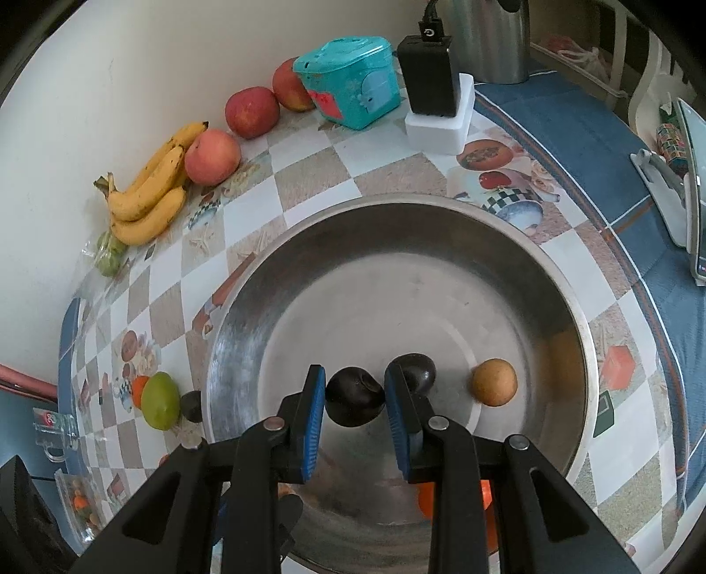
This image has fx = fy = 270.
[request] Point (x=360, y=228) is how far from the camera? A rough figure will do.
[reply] Around 17 centimeters.
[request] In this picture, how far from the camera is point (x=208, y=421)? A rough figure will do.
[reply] Around 15 centimeters.
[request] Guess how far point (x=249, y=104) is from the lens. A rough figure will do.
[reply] Around 25 centimeters.
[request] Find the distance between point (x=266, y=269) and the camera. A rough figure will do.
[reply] Around 17 centimeters.
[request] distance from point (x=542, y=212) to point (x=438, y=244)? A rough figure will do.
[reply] Around 9 centimeters.
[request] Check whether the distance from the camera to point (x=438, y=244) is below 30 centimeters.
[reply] Yes.
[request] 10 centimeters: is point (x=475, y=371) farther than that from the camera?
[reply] Yes.
